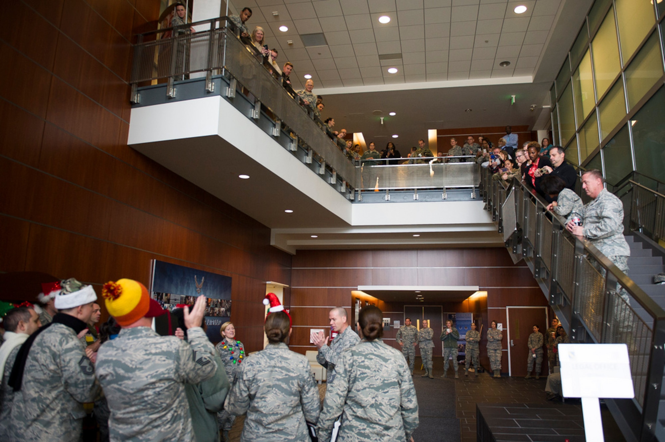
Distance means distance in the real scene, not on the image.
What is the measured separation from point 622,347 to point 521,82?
1180 centimetres

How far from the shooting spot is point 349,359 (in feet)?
9.43

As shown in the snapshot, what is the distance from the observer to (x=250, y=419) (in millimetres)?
2740

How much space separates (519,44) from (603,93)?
2.88m

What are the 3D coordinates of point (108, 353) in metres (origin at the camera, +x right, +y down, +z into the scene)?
(-1.14, 0.68, 2.30)

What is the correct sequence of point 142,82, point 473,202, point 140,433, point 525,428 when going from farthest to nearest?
point 473,202 → point 142,82 → point 525,428 → point 140,433

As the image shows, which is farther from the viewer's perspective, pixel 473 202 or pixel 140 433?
pixel 473 202

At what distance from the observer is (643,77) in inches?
293

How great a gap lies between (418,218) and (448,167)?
1472mm

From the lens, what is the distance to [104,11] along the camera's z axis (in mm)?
6074

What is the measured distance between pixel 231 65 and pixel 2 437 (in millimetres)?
4999

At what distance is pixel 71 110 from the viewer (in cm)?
545

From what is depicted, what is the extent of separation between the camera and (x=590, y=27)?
32.4 feet

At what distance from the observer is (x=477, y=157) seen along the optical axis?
11.0 meters

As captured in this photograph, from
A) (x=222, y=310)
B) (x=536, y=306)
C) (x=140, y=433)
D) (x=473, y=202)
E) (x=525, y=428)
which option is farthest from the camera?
(x=536, y=306)

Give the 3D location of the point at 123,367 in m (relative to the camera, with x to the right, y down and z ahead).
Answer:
(-1.05, 0.73, 2.26)

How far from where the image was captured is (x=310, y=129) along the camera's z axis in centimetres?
901

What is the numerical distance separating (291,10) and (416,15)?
9.37 feet

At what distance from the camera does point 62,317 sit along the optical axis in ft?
9.07

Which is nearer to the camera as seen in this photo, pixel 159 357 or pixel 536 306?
pixel 159 357

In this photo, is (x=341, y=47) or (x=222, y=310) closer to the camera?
(x=222, y=310)

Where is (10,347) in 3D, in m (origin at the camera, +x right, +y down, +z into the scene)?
(-2.21, 0.87, 3.10)

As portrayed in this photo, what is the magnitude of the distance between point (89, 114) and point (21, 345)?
3.64 metres
